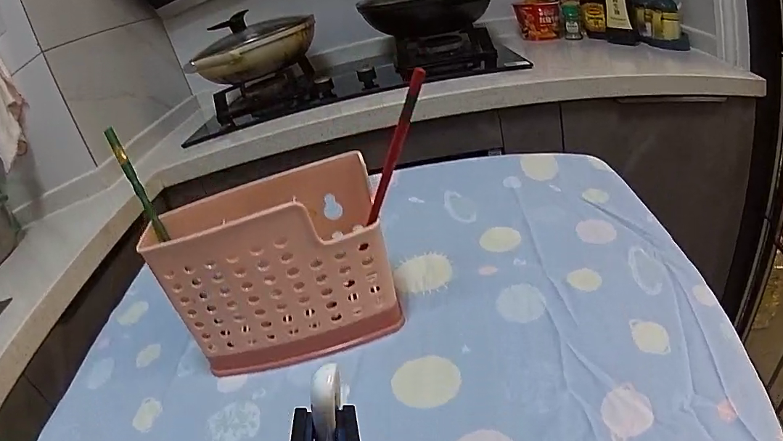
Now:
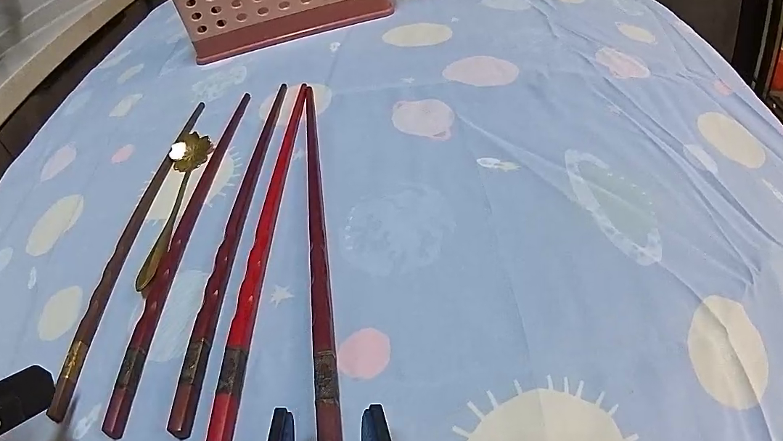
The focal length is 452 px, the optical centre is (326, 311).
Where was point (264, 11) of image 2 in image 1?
[273, 336]
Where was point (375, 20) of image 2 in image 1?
[386, 339]
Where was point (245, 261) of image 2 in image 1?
out of view
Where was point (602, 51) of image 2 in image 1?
[609, 398]
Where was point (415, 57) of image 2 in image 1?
[420, 428]
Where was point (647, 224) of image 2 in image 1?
out of view
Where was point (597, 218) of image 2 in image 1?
out of view
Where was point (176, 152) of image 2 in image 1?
out of view
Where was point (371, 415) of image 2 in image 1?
out of view
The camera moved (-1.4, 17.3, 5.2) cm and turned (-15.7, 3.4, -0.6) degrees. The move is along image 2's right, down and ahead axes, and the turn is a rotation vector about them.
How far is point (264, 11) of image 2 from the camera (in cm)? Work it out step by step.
Same point in image 1: (273, 336)
Lens distortion: too large to triangulate
Estimated depth ≈ 32.3 cm
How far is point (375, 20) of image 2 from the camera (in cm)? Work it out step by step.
Same point in image 1: (386, 339)
Lens distortion: too large to triangulate
Estimated depth ≈ 32.6 cm
